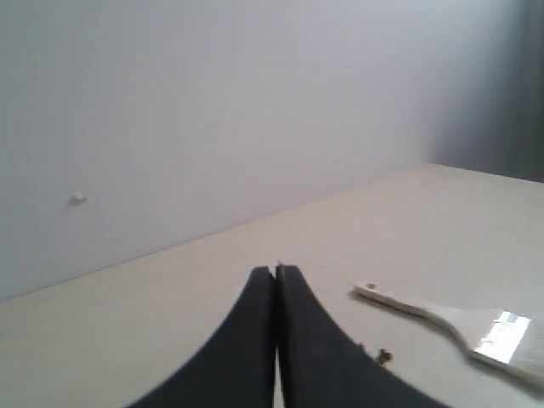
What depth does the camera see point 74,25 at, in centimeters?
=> Looks like 58.3cm.
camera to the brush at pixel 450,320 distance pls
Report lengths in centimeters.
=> It's 44.9cm away.
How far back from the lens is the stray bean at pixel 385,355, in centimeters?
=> It's about 41.8cm away.
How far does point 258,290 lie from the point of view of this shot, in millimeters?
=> 100mm.
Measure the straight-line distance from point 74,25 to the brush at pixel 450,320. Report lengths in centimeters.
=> About 60.2cm, straight-line.
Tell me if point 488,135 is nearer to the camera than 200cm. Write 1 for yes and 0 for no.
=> 1
